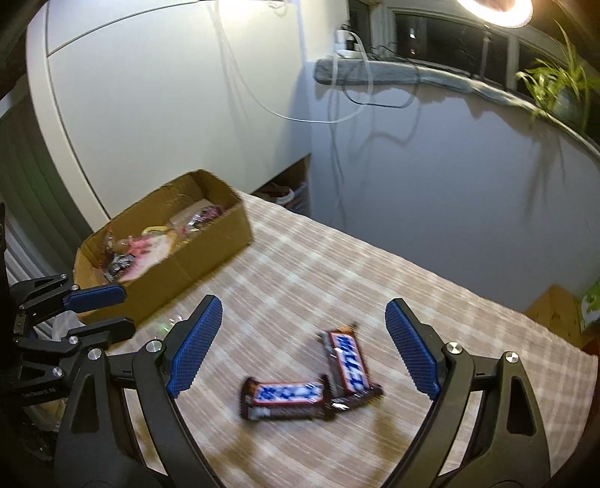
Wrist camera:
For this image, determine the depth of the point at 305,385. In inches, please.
Its depth is about 6.2 inches.

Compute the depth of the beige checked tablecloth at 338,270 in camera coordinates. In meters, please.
I'd estimate 0.257 meters.

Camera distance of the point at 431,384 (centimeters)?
I'd say 5.7 centimeters.

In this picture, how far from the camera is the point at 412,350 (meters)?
That's 0.078 meters.

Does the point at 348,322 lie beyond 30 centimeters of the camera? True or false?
false

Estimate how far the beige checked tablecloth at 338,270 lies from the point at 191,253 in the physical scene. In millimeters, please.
I'd say 164 millimeters.

